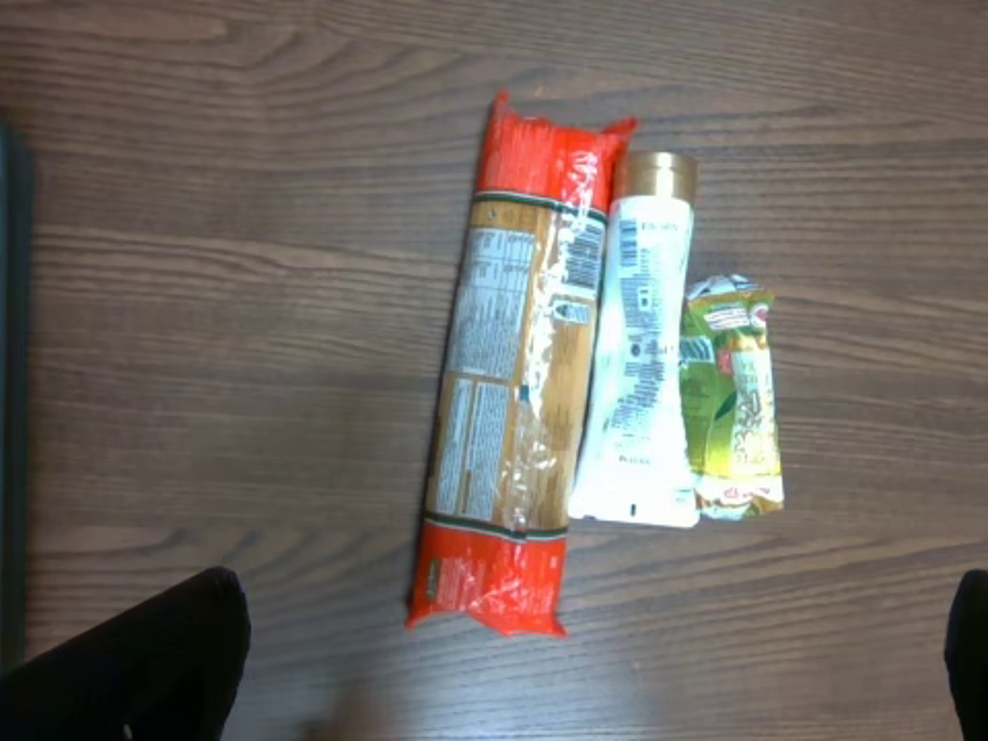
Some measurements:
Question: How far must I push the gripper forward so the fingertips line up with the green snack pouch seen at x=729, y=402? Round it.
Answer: 26 centimetres.

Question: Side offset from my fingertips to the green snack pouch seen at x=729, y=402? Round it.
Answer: 8 centimetres to the right.

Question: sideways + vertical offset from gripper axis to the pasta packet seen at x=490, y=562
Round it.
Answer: 5 centimetres to the left and 18 centimetres down.

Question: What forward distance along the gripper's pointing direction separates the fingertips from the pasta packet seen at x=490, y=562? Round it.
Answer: 21 centimetres.

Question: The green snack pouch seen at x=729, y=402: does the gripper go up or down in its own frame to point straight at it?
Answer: Down.

